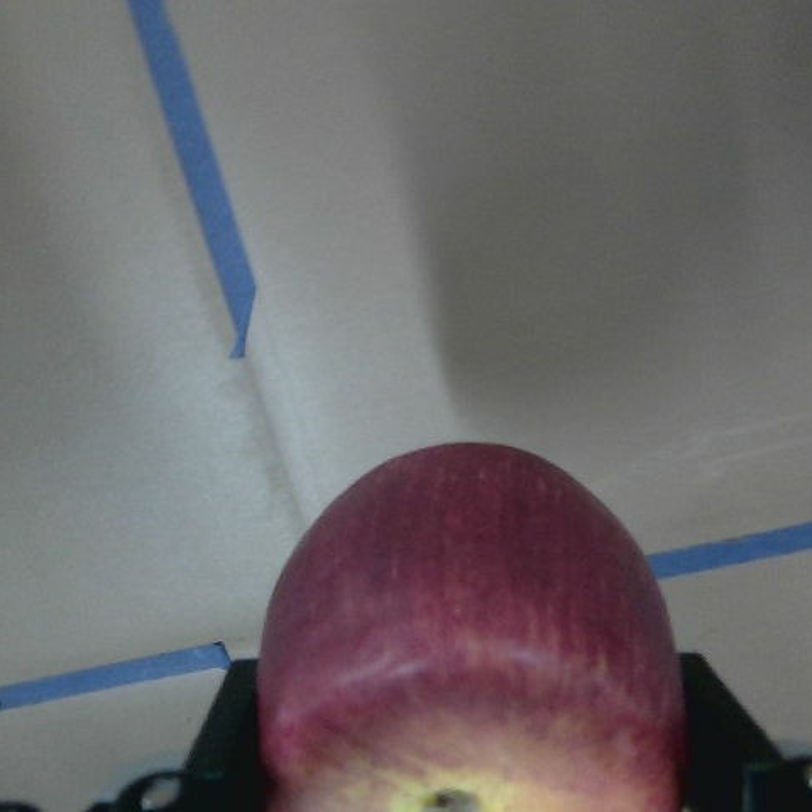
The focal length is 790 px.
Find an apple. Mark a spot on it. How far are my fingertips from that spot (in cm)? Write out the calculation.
Where the fingertips would meet: at (462, 689), depth ≈ 16.0 cm
Apple: at (466, 655), depth ≈ 10.5 cm
Ahead = object depth - fingertip depth = 10.5 - 16.0 = -5.5 cm
Right of the fingertips ≈ -0.4 cm
Down from the fingertips ≈ -2.4 cm
Straight-line distance = √(ahead² + right² + down²) = √((-5.5)² + (-0.4)² + (-2.4)²) = 6.0 cm
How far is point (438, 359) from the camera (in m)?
0.228
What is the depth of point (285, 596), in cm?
12.8
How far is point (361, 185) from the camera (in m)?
0.211
